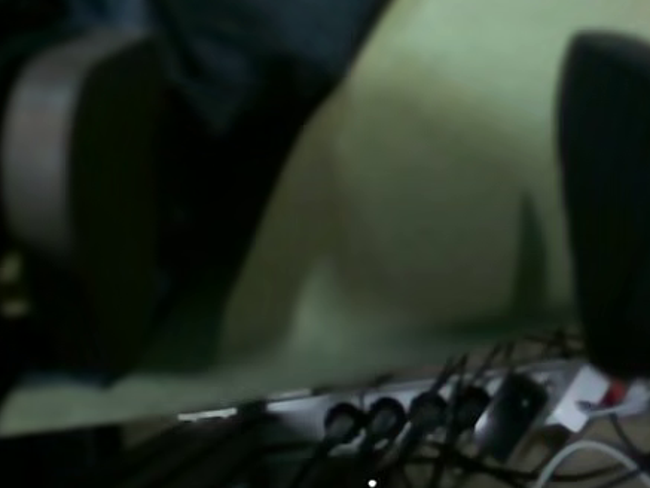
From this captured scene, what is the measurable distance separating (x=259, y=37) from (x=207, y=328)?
53mm

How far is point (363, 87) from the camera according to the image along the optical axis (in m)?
0.144

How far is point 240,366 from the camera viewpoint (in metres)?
0.153

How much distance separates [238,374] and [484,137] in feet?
0.202

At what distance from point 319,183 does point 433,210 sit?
0.021m

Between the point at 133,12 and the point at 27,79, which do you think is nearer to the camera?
the point at 27,79

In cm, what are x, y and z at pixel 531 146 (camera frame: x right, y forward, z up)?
(3.6, 13.9, 1.7)

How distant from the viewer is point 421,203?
14.1cm

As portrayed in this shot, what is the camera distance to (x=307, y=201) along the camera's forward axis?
5.72 inches

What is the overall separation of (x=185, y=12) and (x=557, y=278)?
0.082 m

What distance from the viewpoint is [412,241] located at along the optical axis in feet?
0.464

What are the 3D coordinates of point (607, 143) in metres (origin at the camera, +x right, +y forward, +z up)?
(0.032, 0.090, 0.011)

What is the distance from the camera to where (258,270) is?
14.8cm

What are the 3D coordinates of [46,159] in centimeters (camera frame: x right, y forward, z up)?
(-2.7, 8.1, 0.8)

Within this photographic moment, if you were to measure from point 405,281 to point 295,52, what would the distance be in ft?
0.150

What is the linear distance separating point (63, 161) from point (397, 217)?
72mm

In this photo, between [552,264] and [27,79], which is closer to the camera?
[27,79]

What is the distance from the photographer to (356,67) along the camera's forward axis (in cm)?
14.5

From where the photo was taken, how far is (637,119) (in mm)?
83

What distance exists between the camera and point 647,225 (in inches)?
3.22
